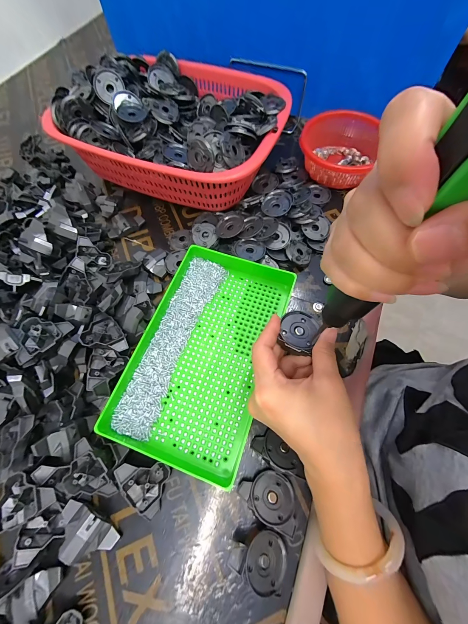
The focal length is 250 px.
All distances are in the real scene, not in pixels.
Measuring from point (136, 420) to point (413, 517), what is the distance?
26.7 centimetres

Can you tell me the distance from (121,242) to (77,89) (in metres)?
0.232

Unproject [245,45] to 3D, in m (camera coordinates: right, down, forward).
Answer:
(0.019, -0.440, 0.411)

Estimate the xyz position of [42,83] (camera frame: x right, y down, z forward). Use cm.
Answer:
(-44.9, -53.7, 58.3)

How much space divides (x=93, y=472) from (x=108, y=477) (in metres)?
0.018

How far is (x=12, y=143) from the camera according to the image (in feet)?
1.679

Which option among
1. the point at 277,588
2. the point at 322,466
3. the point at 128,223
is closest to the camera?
the point at 322,466

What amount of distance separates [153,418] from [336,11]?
1.809ft

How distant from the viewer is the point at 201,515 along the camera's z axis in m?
0.249

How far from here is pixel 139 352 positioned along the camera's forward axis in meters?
0.293

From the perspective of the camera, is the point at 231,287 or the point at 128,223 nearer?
the point at 231,287

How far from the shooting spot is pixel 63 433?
0.826 feet

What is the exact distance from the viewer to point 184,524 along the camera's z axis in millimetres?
248

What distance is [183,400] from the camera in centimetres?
28.3

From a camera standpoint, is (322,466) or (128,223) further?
(128,223)

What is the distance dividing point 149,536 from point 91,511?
0.062 meters

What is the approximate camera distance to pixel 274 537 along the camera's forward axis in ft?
0.766

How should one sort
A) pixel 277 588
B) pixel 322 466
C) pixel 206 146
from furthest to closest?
pixel 206 146 → pixel 277 588 → pixel 322 466

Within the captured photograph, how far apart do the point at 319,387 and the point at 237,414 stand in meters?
0.114

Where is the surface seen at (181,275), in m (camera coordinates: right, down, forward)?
(-0.071, -0.050, 0.337)

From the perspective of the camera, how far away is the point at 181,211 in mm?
411

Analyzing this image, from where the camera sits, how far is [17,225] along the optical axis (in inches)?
13.57

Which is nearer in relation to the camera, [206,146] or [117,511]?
[117,511]
